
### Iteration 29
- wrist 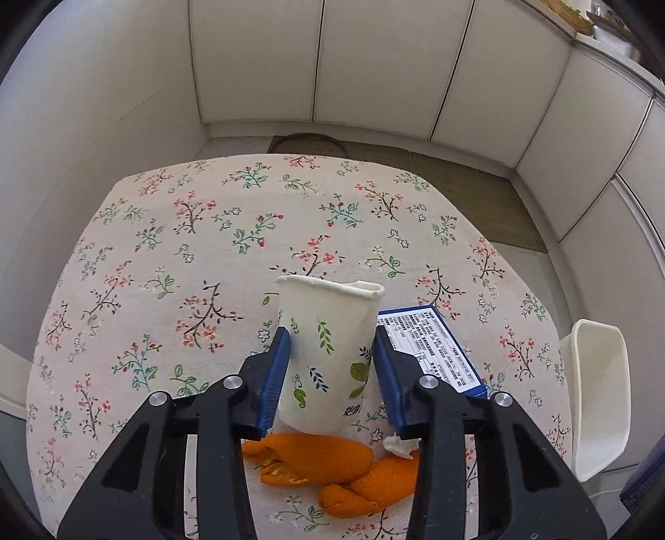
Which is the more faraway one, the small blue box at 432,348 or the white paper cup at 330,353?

small blue box

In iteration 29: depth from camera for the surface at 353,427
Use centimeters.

15

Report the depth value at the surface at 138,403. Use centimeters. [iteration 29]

14


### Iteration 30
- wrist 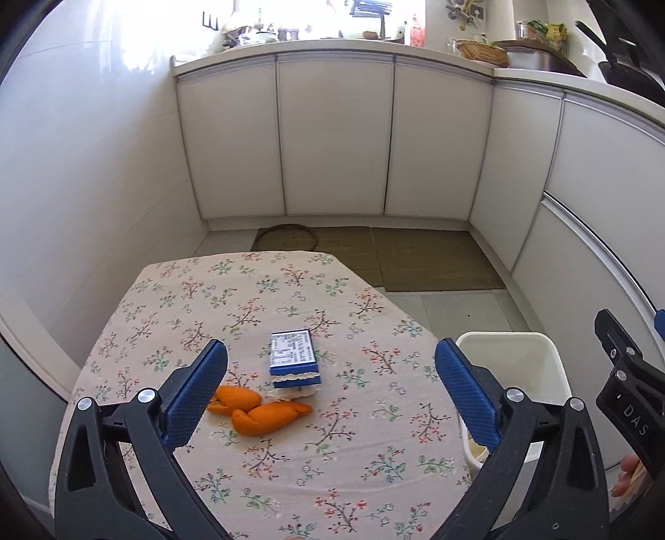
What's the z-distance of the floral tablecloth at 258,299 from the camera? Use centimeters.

42

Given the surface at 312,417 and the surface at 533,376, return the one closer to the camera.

surface at 312,417


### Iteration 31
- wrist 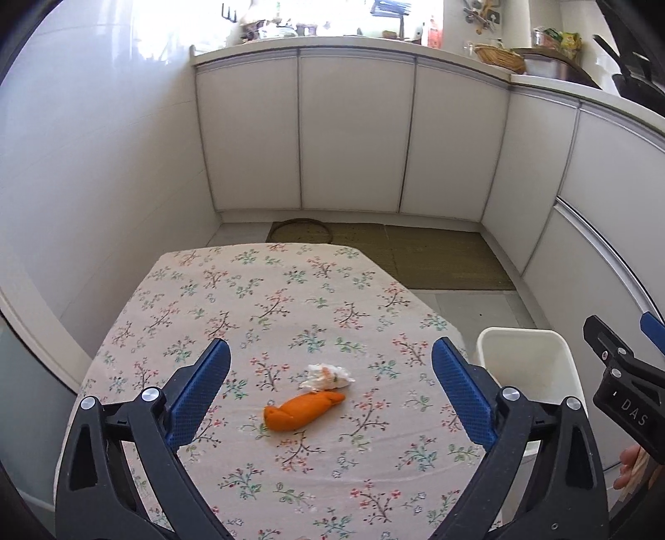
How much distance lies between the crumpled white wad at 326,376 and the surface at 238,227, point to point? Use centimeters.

97

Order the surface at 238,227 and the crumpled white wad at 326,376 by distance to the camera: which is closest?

crumpled white wad at 326,376


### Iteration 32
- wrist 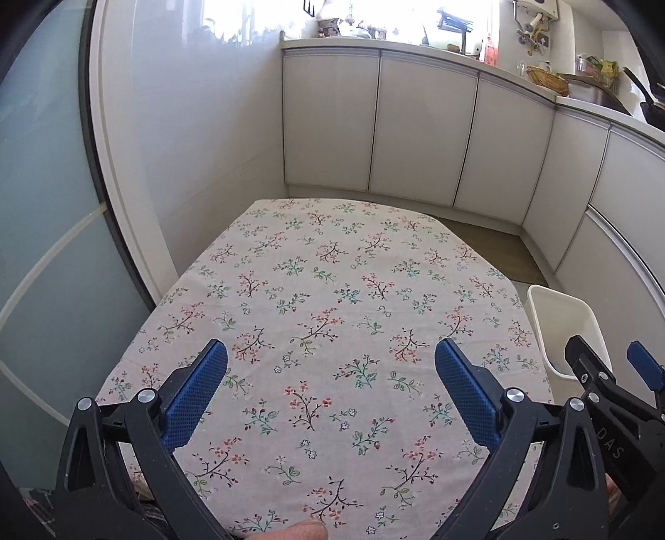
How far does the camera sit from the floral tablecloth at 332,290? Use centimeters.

39

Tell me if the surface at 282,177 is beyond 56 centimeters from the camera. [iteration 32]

yep

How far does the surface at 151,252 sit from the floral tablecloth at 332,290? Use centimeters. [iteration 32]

30

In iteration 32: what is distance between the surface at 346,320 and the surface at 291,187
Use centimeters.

101

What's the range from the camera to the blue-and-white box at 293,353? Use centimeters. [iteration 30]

31

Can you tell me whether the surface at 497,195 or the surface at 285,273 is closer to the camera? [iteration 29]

surface at 285,273

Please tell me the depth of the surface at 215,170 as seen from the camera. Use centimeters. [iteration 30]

89

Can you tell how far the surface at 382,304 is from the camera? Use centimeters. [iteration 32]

37

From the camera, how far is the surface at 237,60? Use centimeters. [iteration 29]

53

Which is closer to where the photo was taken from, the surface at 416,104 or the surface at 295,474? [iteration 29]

surface at 295,474

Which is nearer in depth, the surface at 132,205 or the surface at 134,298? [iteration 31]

surface at 134,298

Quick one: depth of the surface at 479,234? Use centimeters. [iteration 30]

100

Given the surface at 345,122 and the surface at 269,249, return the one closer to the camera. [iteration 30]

surface at 345,122

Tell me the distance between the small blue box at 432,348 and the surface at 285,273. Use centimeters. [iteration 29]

13

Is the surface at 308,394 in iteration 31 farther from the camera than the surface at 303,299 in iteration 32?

nope

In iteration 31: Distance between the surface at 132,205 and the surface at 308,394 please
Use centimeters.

66

